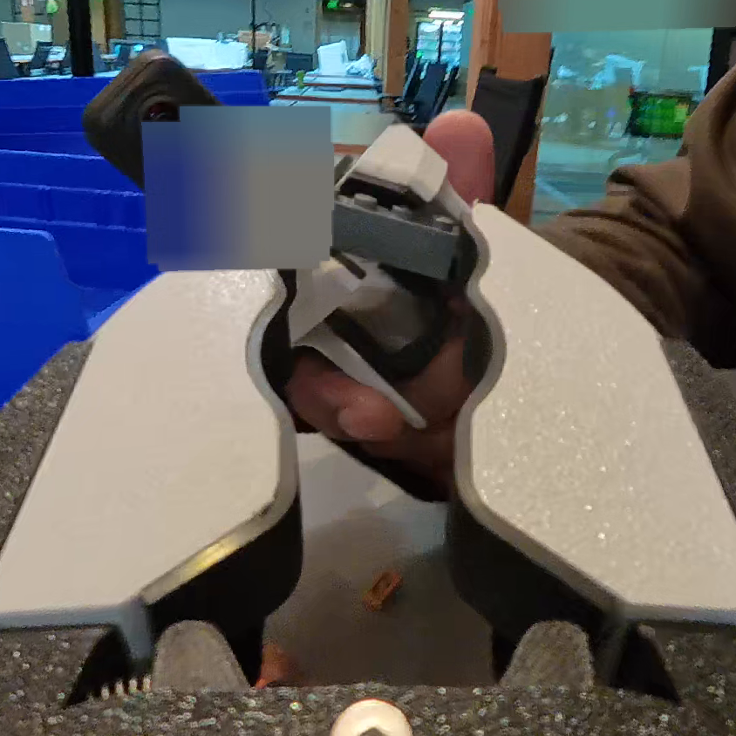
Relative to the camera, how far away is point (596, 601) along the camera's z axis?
0.067 meters

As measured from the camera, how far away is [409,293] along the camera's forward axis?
0.713 feet

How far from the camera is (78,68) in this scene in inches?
57.41

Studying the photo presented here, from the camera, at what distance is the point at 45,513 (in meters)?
0.074

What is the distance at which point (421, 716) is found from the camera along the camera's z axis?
2.20 inches

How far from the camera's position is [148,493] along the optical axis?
0.076m

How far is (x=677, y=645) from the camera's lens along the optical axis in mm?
64

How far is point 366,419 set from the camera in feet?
0.607

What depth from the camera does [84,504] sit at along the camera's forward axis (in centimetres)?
7.5
